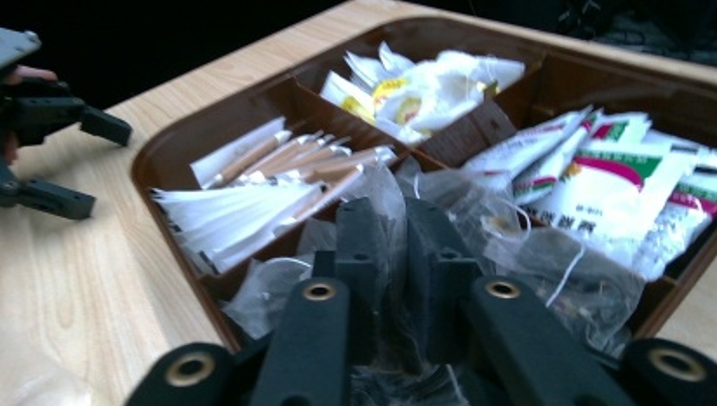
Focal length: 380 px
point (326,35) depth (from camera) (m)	0.467
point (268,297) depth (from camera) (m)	0.152
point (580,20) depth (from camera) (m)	1.568
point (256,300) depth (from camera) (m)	0.146
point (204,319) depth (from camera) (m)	0.207
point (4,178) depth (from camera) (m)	0.243
